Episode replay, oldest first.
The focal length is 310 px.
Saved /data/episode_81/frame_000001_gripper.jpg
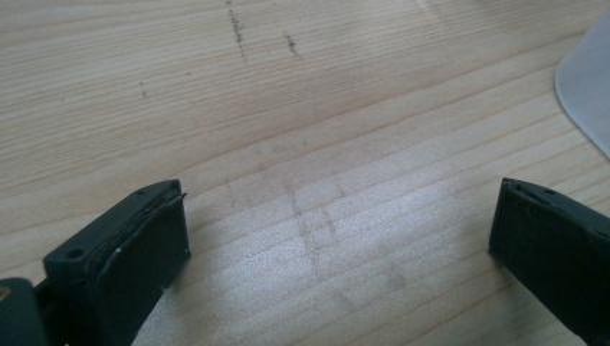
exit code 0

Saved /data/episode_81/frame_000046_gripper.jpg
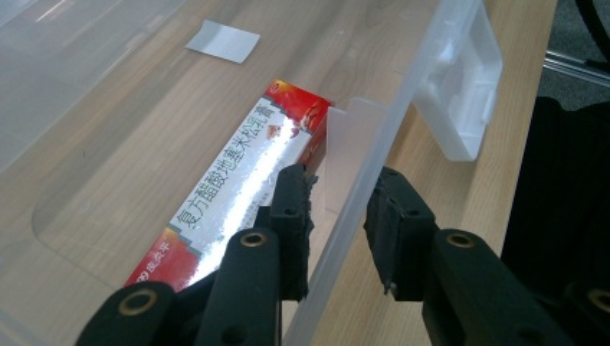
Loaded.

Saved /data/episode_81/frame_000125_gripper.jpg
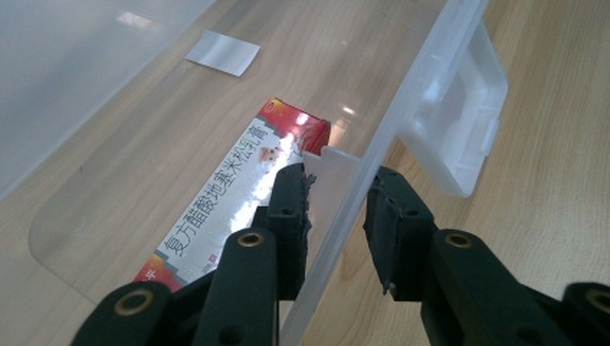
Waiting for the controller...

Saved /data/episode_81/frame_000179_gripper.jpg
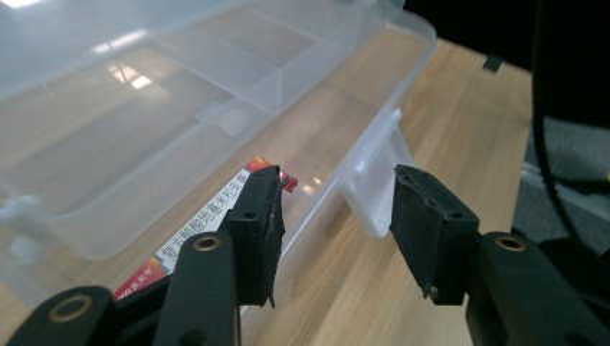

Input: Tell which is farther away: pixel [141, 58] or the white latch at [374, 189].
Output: pixel [141, 58]
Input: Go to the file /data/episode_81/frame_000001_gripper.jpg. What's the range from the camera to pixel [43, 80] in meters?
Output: approx. 0.127 m
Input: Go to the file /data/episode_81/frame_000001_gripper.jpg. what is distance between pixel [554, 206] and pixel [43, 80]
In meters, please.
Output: approx. 0.179 m
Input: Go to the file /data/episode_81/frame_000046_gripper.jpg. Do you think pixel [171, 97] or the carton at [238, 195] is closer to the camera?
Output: the carton at [238, 195]
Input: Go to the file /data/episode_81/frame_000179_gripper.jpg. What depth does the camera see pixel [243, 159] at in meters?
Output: approx. 0.289 m
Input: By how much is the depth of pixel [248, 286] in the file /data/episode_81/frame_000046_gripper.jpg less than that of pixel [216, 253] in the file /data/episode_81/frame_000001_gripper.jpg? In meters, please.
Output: 0.039 m
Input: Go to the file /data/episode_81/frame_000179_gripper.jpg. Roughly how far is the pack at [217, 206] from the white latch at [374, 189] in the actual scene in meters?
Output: approx. 0.117 m
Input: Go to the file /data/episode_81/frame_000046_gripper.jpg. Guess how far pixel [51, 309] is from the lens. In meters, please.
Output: approx. 0.158 m
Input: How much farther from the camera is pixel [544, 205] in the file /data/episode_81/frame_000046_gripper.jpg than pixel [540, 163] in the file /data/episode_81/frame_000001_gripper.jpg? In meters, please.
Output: 0.134 m
